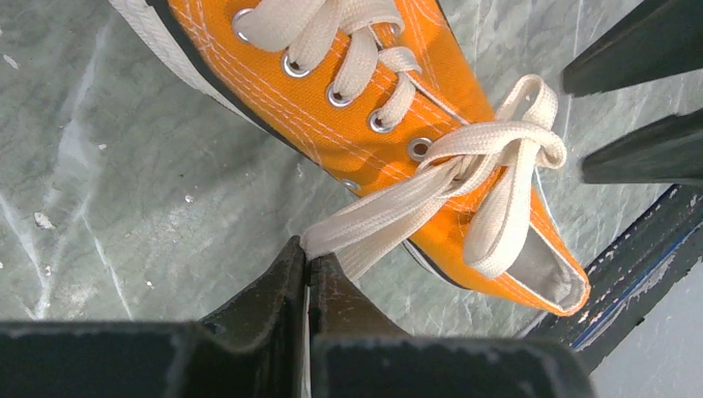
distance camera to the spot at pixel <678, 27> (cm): 13.4
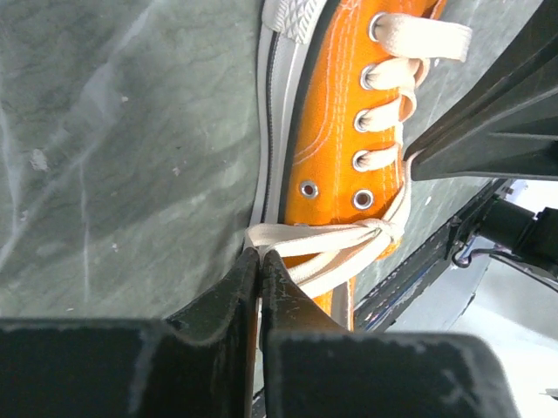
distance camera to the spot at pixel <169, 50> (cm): 12.7
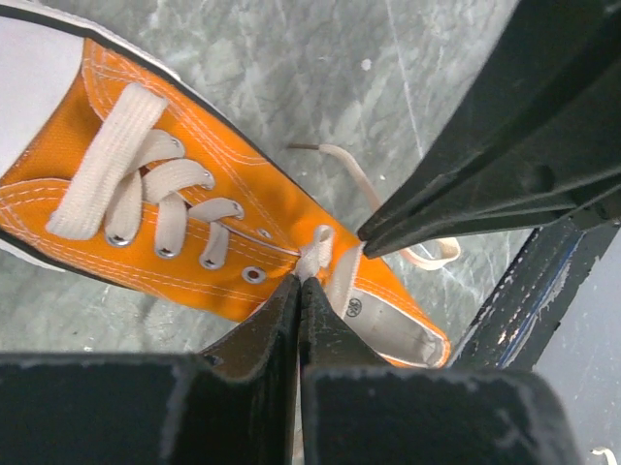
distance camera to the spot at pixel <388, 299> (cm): 20.9
